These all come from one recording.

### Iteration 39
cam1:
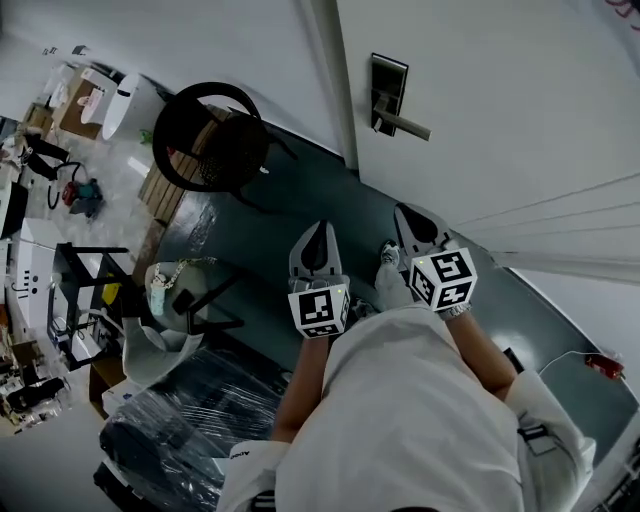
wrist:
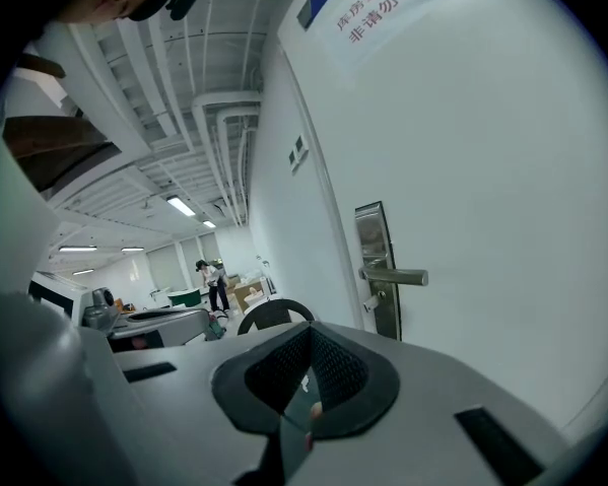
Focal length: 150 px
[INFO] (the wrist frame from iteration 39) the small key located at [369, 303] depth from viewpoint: 28.6cm
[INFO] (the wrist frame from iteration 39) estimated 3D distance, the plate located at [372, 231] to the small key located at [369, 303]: 14.9cm

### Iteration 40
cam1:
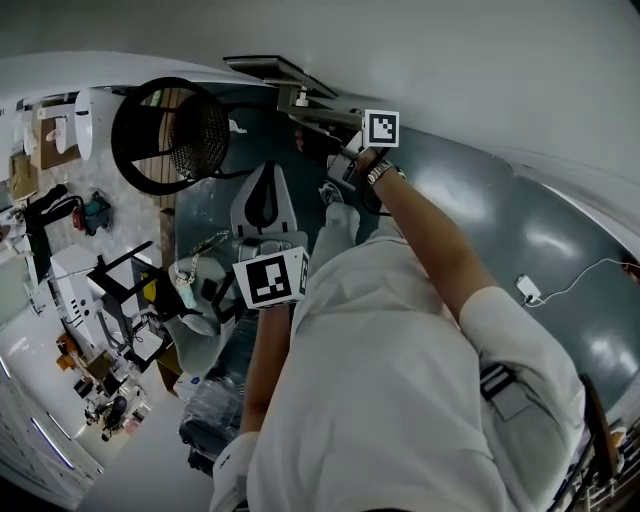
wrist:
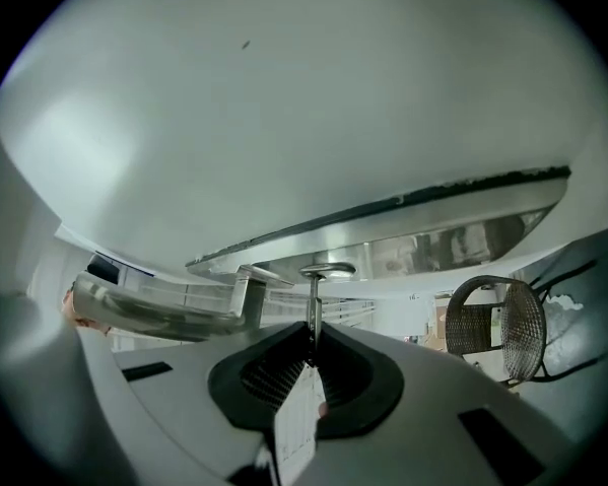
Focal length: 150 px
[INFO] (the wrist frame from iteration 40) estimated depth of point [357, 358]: 4.9cm
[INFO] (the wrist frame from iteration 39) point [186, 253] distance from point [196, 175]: 367.0cm
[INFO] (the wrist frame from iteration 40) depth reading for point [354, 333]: 6.3cm
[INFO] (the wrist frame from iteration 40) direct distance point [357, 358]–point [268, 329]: 4.5cm
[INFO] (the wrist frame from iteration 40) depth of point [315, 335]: 7.5cm
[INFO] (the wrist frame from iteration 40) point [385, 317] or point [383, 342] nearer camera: Point [383, 342]
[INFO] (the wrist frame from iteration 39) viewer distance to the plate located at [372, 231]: 29.5cm
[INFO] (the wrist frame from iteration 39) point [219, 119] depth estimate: 99.5cm
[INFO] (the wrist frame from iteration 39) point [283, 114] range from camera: 66.9cm
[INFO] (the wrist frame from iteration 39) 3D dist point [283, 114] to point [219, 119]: 76.6cm
